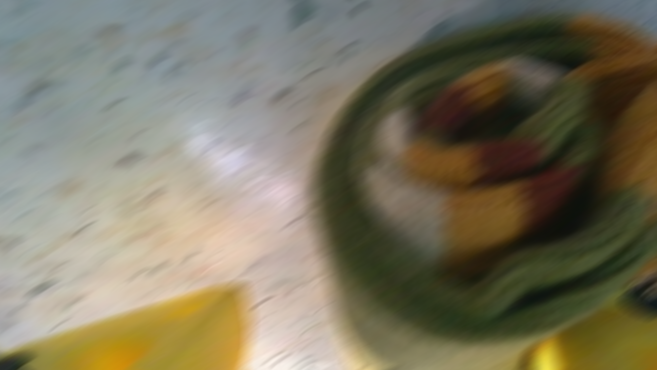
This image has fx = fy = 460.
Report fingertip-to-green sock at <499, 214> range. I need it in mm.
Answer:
approximately 41mm
